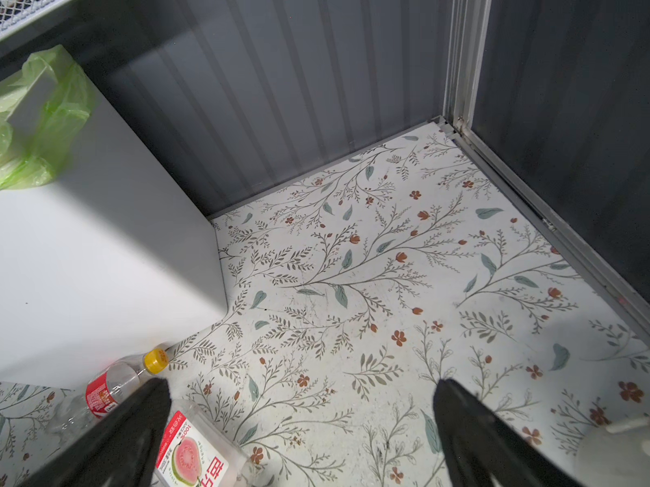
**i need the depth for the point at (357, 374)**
about 33.2 cm

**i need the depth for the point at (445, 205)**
about 42.2 cm

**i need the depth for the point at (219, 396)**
about 35.8 cm

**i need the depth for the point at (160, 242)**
about 30.6 cm

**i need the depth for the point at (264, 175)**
about 54.7 cm

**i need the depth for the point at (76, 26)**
about 30.8 cm

